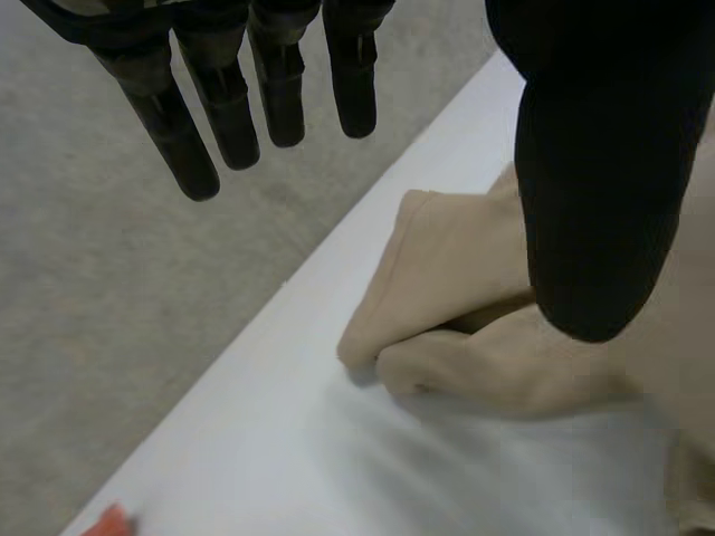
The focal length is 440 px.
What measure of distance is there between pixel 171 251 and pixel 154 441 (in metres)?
0.256

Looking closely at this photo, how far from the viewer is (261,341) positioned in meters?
0.580

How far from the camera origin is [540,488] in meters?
0.216

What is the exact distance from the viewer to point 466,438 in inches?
10.38

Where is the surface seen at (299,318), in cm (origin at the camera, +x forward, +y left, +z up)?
(55.0, 7.3, -5.9)

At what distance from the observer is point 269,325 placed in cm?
60.2

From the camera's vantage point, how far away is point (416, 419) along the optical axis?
300 millimetres

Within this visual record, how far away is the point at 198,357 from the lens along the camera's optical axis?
0.636 m

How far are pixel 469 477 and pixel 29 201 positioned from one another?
0.574 metres

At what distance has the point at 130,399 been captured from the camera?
595 mm

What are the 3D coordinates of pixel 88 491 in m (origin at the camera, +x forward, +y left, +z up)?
(0.577, 0.359, -0.293)

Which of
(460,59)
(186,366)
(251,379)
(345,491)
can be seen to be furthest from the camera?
(460,59)

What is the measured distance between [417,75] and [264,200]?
37.2 cm

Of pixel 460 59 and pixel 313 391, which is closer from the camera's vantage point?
pixel 313 391

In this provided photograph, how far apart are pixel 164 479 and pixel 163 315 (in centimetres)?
22.1

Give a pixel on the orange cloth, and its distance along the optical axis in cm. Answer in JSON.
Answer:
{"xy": [113, 518], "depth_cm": 40.1}

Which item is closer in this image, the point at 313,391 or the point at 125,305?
the point at 313,391

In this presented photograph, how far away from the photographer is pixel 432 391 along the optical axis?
0.308 meters
